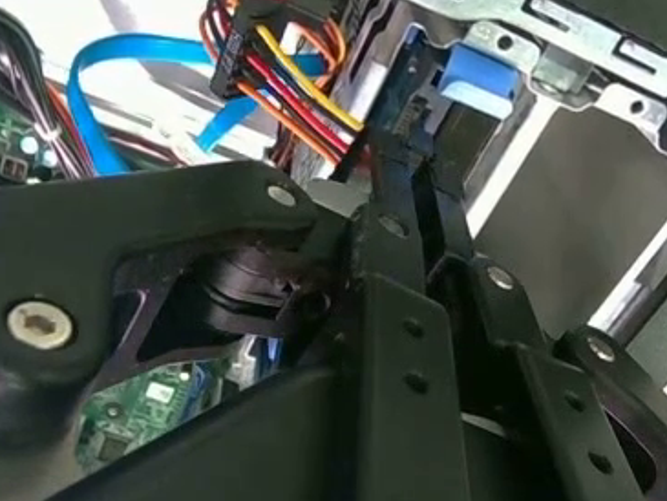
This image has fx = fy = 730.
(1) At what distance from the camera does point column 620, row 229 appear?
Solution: Roughly 21.8 centimeters.
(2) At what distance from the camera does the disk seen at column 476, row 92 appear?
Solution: Roughly 16.1 centimeters.
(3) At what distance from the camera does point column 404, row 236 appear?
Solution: Roughly 12.2 centimeters.
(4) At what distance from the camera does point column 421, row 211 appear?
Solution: Roughly 14.6 centimeters.
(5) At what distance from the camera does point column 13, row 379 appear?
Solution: Roughly 6.5 centimeters.
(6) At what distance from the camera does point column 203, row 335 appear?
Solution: Roughly 11.5 centimeters.
